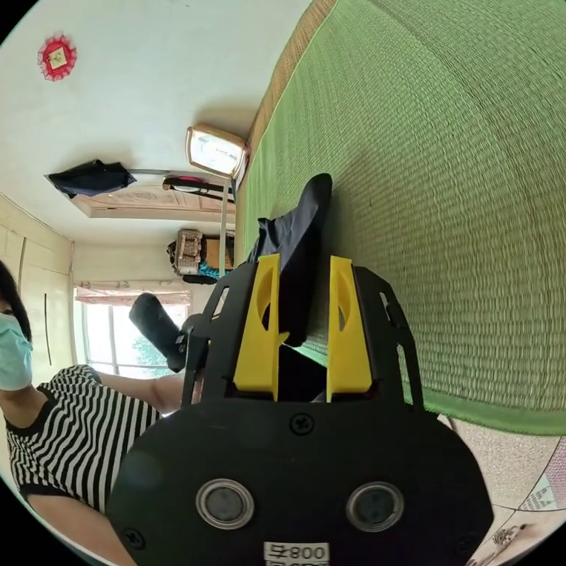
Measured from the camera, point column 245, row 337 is 7.7 centimetres away.
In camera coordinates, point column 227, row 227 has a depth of 228.2 centimetres.
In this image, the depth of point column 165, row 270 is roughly 271.1 centimetres.
